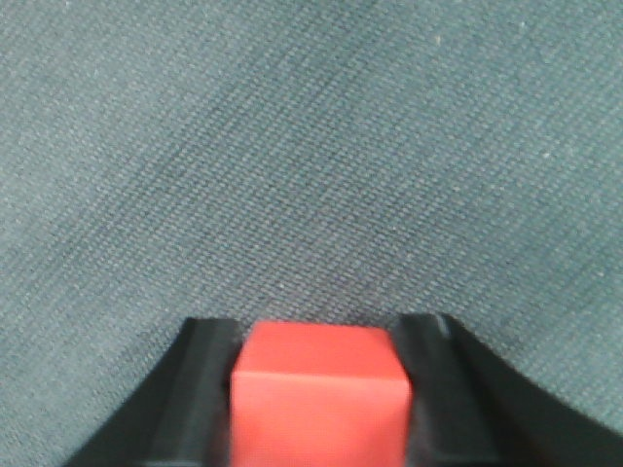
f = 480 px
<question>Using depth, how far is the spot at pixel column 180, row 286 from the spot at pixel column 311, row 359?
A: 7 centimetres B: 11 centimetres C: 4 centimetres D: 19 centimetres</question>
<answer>C</answer>
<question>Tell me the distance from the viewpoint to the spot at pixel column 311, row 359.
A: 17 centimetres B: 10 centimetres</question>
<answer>B</answer>
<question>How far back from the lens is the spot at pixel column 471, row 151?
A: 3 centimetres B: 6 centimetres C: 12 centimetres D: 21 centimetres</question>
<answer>C</answer>
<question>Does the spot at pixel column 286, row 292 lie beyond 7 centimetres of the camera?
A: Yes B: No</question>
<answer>A</answer>
